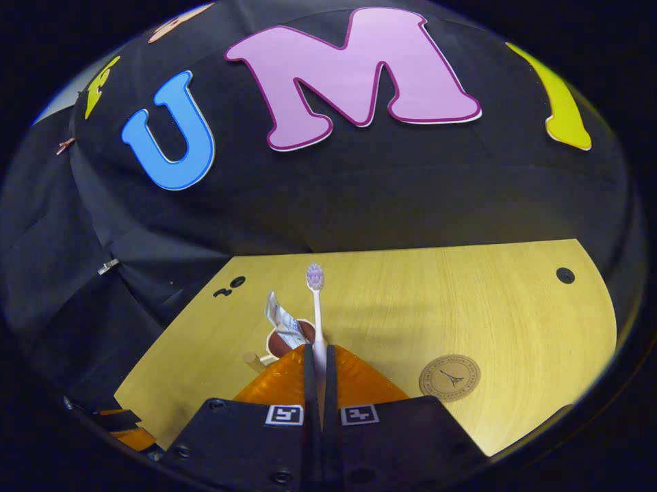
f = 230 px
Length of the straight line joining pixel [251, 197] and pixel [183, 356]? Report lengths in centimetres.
They're about 45.6 centimetres apart.
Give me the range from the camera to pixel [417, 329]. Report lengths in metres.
It's about 0.323 metres away.
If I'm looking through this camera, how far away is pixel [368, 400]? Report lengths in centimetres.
About 7.2 centimetres from the camera.
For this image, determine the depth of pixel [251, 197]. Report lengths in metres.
0.458 metres from the camera.
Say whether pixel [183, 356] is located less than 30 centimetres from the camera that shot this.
no
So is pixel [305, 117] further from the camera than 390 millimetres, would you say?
no
